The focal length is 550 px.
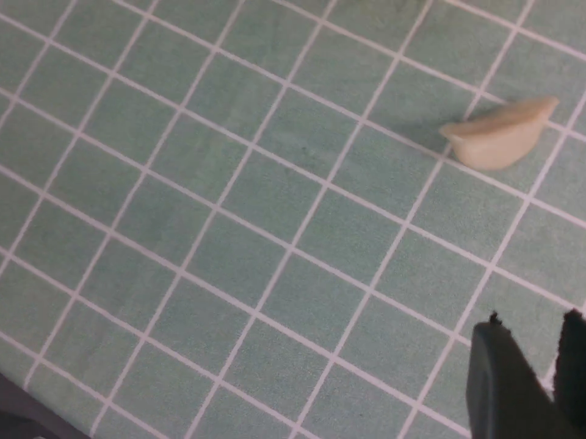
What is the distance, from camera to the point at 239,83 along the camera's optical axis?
321mm

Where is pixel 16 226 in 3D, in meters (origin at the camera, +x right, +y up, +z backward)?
(-0.163, -0.004, -0.335)

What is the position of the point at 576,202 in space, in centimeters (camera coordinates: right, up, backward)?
(14.4, 0.9, -27.7)

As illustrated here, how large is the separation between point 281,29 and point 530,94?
0.141m

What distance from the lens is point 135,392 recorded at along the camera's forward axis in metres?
0.307

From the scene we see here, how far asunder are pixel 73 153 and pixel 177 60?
83 mm

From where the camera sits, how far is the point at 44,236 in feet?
1.083

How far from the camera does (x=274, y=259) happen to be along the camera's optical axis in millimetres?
302

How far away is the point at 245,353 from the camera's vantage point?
0.298 meters

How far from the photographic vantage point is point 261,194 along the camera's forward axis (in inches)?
12.16

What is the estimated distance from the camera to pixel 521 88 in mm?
291

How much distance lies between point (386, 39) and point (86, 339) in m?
0.237

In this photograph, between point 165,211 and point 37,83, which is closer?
point 165,211

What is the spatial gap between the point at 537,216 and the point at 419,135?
0.241 feet

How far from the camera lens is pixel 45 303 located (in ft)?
1.063

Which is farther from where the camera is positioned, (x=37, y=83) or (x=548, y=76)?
(x=37, y=83)

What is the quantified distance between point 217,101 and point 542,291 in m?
0.204

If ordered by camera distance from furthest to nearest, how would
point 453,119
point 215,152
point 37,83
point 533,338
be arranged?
point 37,83
point 215,152
point 453,119
point 533,338

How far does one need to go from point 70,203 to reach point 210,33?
0.129 metres

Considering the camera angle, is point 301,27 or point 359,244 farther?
point 301,27

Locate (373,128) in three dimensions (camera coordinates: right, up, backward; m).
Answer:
(0.044, 0.050, -0.302)

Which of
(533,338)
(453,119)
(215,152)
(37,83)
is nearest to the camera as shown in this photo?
(533,338)

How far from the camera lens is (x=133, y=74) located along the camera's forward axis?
1.098 ft
